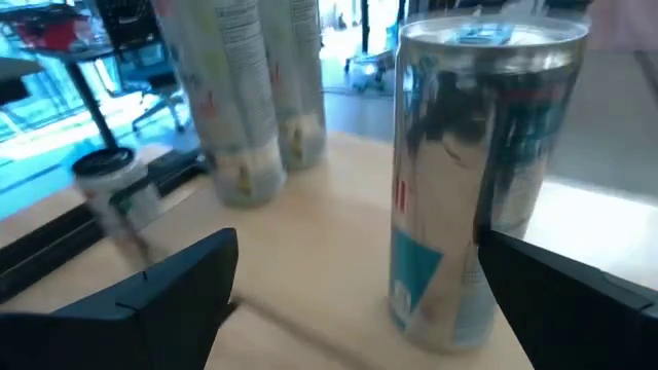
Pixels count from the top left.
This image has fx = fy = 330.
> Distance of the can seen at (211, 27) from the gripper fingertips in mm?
145 mm.
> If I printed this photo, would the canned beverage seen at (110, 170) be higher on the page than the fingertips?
Yes.
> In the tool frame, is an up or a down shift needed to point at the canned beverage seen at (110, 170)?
Down.
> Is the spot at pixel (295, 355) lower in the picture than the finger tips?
Yes.
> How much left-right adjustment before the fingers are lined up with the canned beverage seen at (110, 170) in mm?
Left 214 mm.
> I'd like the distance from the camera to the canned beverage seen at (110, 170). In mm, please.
299 mm.
